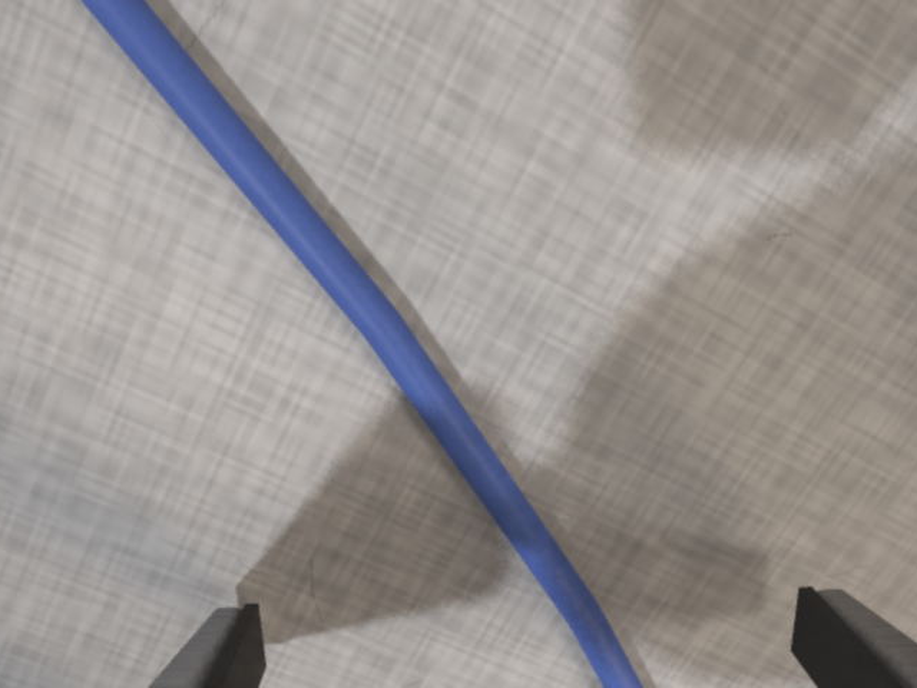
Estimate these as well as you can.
* **Tool tip up/down in camera frame to pixel (858, 356):** Up.
* **Cam view up-or-down from the gripper axis for pixel (588, 450):** Up.
* **Image vertical correction to aim the fingers at pixel (605, 16):** Up.
* **pixel (858, 356) left or right of hand:** Right.
